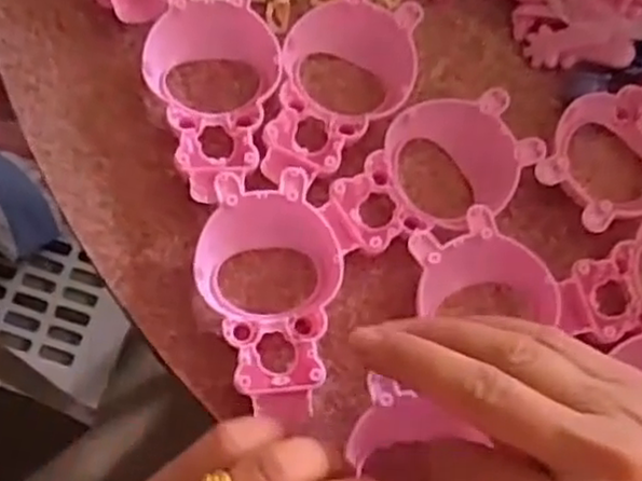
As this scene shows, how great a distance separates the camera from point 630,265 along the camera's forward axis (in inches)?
14.14

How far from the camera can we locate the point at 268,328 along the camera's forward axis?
0.33 metres

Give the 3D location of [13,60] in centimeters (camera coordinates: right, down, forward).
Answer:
(-14.7, -8.6, 36.8)

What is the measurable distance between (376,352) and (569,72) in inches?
8.10

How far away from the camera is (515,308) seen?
0.36m

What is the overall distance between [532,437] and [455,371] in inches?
1.22

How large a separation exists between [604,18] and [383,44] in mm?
103

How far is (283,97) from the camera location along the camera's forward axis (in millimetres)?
356

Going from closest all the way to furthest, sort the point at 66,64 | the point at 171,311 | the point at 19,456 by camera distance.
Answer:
the point at 171,311, the point at 66,64, the point at 19,456

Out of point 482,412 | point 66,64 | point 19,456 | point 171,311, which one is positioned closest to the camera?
point 482,412

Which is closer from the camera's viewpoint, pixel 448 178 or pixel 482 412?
pixel 482 412

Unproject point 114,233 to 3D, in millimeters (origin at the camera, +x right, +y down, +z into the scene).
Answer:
(-93, -3, 346)

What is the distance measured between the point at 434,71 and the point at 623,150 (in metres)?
0.10

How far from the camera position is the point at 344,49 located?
0.38 meters

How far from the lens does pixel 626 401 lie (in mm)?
253

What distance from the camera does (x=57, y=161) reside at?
0.35 meters

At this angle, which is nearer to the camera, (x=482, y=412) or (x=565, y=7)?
(x=482, y=412)

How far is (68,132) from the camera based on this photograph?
359 mm

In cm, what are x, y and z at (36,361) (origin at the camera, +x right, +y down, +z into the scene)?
(-38.8, 16.5, 103.7)

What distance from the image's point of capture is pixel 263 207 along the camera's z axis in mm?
335

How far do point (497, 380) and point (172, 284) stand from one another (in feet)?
0.51

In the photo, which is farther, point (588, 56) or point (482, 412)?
point (588, 56)

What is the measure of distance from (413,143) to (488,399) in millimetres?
165
